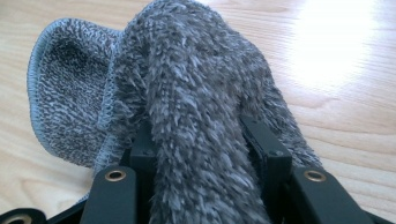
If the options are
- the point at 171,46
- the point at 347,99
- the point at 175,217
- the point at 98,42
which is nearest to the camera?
the point at 175,217

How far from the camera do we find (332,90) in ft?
0.573

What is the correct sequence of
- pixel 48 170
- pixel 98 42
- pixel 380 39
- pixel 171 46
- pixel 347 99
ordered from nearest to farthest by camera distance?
pixel 171 46, pixel 98 42, pixel 48 170, pixel 347 99, pixel 380 39

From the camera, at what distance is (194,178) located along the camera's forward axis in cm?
6.6

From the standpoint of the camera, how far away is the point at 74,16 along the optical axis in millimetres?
254

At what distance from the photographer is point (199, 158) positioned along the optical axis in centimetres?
6.8

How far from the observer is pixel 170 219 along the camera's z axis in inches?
2.48

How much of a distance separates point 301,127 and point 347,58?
76 millimetres

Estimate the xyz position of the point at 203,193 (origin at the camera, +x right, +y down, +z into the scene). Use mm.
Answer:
(1, 21, 64)

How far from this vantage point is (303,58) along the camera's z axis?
19.6 centimetres

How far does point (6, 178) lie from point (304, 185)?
16.6 centimetres

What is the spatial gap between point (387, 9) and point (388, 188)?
169 mm

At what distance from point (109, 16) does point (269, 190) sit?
239mm

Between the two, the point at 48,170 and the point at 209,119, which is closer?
the point at 209,119

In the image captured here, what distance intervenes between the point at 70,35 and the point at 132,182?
9.1 centimetres

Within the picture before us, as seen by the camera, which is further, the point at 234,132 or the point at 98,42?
the point at 98,42

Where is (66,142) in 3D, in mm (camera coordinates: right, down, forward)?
(-63, 15, 116)

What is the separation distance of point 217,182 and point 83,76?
95mm

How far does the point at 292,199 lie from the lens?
0.221 ft

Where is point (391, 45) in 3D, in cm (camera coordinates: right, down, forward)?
(14.4, -4.9, 19.9)

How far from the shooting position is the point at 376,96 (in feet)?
0.556

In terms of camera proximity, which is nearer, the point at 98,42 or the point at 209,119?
the point at 209,119

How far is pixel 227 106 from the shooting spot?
82mm
